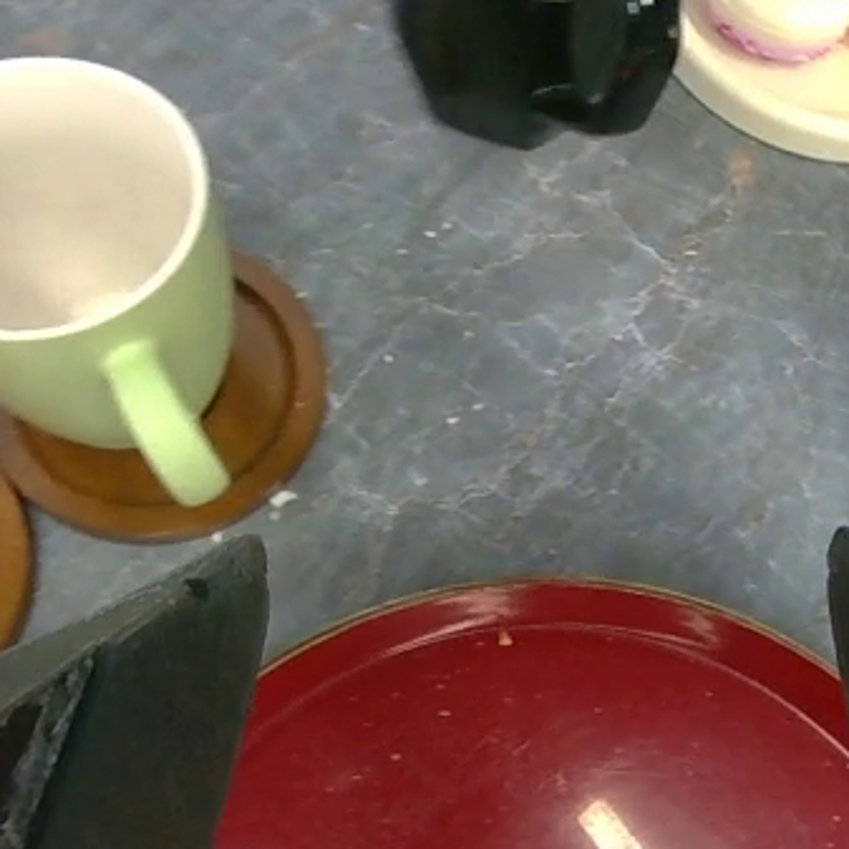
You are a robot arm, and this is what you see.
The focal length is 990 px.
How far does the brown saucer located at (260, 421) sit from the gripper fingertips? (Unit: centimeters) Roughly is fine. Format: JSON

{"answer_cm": 21}

